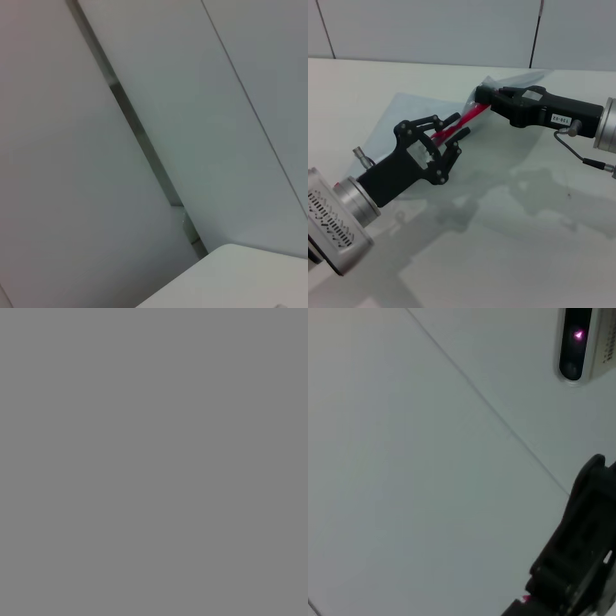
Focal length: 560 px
| the spot at column 438, row 557 depth (from camera) (mm) | 537 |
| the spot at column 469, row 505 depth value (mm) | 586 |
| the spot at column 415, row 418 depth value (mm) | 611 |
| point-to-point distance the spot at column 313, row 348–the spot at column 395, row 572 (mm) | 256 |
| the spot at column 545, row 355 vs the spot at column 313, row 348 nearer | spot at column 313, row 348 |
| distance from the spot at column 469, row 505 to the spot at column 438, row 557 (mm) | 74 |
